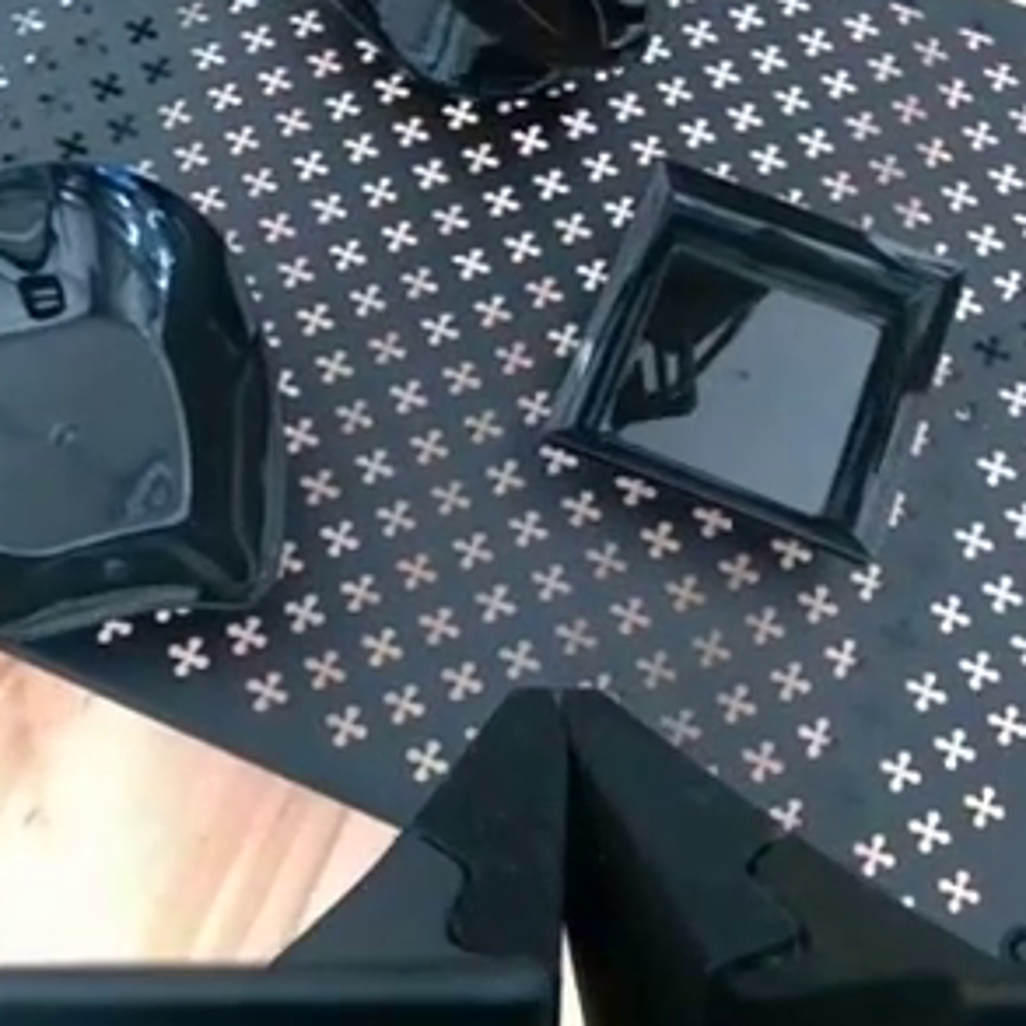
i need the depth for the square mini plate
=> It's about 8.5 in away.
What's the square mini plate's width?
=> Best guess: 2.4 in.
